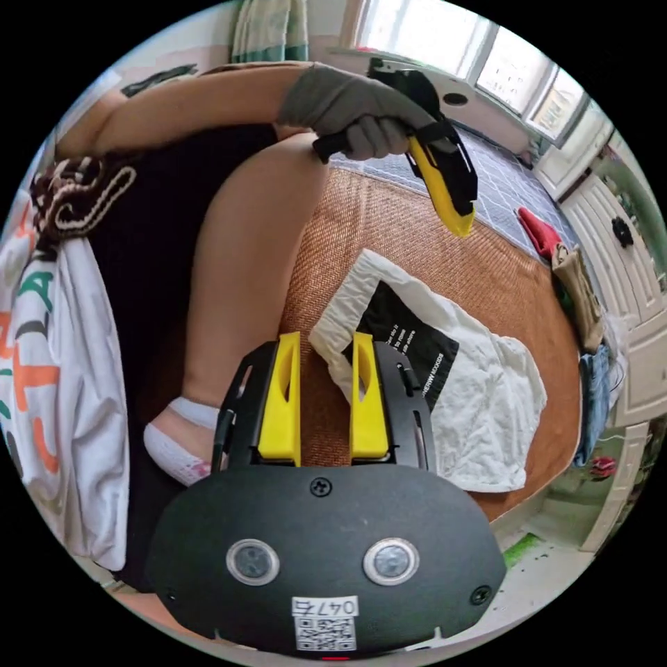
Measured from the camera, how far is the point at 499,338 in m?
0.262

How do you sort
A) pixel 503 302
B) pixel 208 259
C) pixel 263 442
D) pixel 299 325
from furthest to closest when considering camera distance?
pixel 503 302 → pixel 299 325 → pixel 208 259 → pixel 263 442

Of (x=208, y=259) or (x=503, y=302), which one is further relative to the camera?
(x=503, y=302)

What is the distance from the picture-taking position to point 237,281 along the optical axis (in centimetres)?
16.9

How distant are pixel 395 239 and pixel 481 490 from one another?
42.1 cm

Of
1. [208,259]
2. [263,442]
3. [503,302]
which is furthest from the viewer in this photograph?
[503,302]

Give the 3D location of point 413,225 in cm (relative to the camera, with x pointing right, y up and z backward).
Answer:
(13.9, 20.6, -30.3)

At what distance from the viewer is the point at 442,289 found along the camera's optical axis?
27.5cm

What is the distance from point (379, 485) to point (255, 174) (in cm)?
24.6

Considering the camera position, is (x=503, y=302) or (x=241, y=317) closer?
(x=241, y=317)

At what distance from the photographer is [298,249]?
0.225 m

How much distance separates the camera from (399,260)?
275mm

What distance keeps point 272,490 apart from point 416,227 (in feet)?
1.282

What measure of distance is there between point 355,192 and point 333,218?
89mm

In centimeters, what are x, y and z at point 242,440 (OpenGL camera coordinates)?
(-3.5, -3.7, -6.2)

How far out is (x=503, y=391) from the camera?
24.5 cm

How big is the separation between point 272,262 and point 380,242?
0.177 m

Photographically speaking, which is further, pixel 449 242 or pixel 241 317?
pixel 449 242

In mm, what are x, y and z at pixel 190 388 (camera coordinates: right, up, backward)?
(-137, -46, -151)

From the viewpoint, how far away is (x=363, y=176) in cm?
31.8

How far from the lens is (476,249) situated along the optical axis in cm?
32.1

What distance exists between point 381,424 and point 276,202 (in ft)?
0.693

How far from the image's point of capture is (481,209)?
14.93 inches
